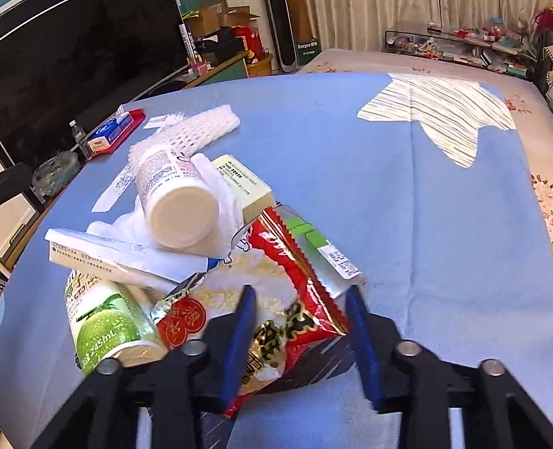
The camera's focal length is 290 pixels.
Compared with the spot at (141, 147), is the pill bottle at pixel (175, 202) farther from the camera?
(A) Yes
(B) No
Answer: (B)
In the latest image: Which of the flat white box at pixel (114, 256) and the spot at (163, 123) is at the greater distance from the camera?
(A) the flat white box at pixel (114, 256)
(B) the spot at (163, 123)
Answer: (B)
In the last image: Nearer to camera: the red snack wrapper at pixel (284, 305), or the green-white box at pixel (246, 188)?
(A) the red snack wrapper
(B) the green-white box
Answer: (A)
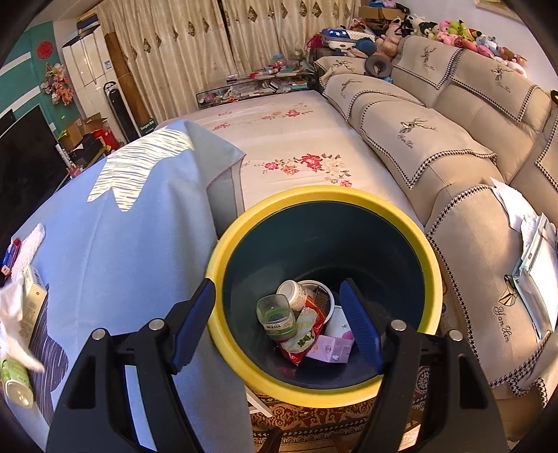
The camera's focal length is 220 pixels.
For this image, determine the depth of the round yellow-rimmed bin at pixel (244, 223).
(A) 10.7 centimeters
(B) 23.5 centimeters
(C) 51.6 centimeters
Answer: (B)
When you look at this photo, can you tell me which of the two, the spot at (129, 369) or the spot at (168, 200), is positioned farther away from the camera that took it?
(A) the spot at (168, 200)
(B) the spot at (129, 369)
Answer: (A)
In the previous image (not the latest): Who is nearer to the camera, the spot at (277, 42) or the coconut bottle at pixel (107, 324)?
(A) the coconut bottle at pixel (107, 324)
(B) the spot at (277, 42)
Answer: (A)
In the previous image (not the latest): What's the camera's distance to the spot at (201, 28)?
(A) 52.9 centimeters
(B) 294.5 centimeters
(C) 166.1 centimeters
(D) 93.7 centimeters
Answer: (C)
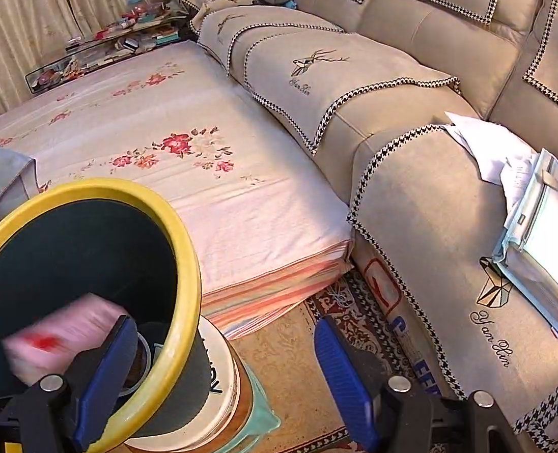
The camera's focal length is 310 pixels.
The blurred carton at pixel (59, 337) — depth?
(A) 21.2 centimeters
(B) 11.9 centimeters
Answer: (A)
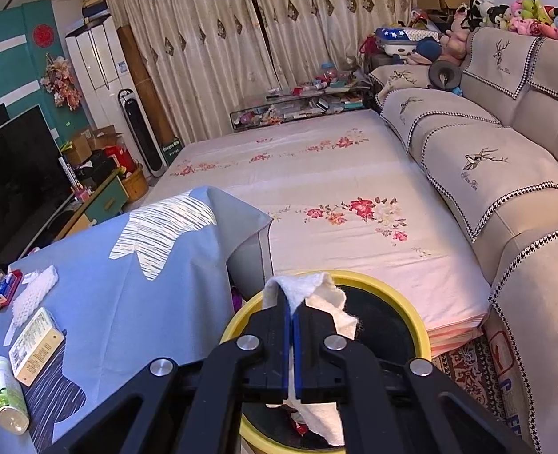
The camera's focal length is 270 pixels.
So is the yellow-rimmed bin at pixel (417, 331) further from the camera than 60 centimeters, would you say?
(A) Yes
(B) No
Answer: (B)
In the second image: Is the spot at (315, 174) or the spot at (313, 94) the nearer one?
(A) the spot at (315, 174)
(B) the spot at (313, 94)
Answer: (A)
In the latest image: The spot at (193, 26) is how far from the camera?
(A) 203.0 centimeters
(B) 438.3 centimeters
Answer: (A)
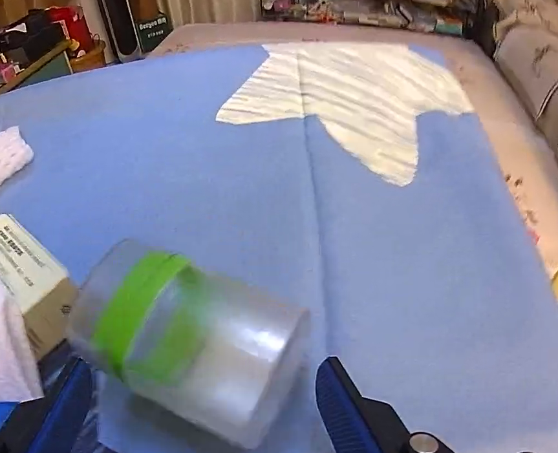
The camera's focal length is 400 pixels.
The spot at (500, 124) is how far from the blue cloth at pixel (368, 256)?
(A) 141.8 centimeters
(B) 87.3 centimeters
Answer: (A)
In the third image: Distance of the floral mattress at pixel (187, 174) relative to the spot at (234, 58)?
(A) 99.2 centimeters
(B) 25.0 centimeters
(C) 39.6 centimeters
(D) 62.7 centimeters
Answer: (D)
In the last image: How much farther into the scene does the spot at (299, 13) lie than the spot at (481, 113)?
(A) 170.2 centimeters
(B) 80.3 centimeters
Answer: (B)
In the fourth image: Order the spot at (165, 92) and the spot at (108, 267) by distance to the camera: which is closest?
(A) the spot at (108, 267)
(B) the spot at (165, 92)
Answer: (A)
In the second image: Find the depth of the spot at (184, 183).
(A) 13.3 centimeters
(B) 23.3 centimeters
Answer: (B)
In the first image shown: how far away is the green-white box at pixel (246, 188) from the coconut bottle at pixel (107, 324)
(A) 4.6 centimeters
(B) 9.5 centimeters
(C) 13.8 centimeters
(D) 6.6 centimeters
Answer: (C)
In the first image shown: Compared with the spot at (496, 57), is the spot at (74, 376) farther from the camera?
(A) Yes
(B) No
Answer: (B)
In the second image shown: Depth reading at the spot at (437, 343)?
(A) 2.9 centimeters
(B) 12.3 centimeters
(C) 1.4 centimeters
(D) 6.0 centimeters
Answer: (D)
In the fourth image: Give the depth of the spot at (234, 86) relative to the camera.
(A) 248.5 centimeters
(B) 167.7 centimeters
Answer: (A)
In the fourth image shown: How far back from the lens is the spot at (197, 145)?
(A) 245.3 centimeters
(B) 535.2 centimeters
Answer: (A)
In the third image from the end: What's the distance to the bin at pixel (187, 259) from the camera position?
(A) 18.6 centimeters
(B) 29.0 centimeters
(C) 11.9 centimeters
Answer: (A)
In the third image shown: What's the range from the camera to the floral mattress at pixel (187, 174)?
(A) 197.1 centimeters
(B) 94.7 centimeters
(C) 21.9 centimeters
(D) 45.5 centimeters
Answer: (B)
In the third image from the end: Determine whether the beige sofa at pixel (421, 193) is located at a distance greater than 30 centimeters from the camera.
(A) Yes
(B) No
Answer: (A)
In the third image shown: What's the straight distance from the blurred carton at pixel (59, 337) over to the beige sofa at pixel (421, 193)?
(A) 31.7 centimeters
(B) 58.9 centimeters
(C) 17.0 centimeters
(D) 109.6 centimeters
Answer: (B)
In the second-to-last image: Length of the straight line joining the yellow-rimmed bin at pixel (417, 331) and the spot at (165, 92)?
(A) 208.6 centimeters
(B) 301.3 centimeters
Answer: (B)
